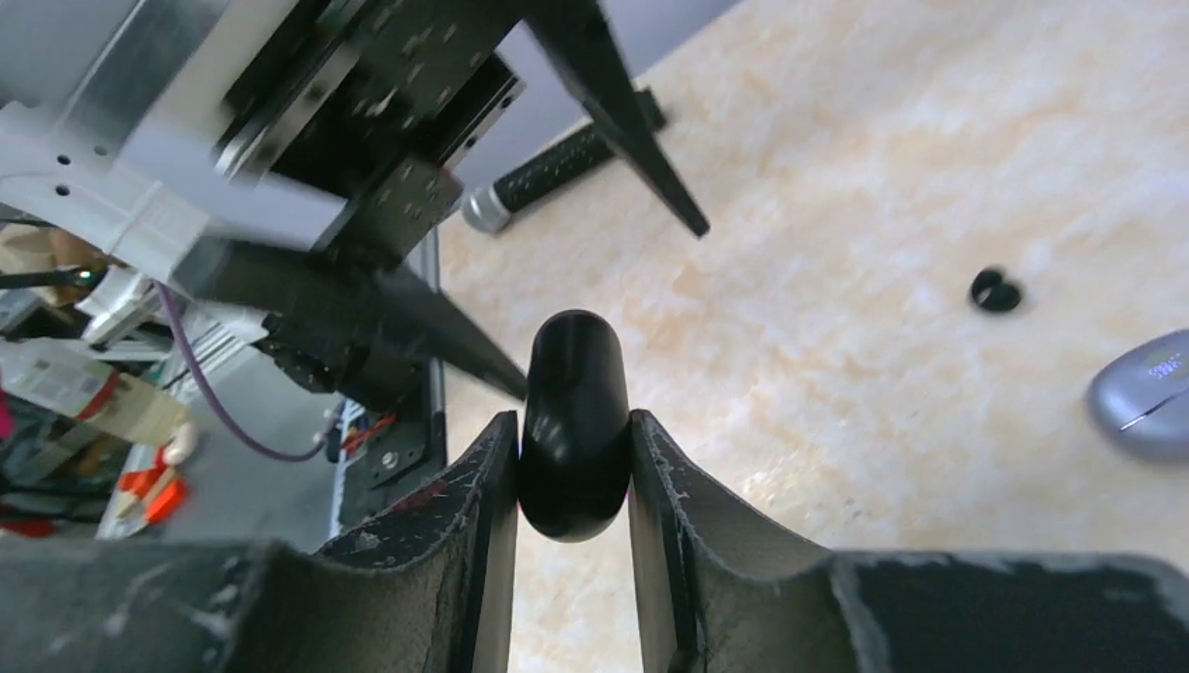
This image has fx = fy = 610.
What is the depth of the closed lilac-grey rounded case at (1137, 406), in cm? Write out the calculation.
Actual size ≈ 4.6 cm
Opposite edges: (1137, 348), (1137, 457)
Size in pixels = 457 − 348 = 109 px
Distance from the camera = focal length × actual size / size in pixels = 610 × 4.6 / 109 = 25.7 cm
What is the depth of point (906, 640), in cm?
3.1
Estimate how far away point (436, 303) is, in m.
0.233
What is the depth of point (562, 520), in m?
0.125
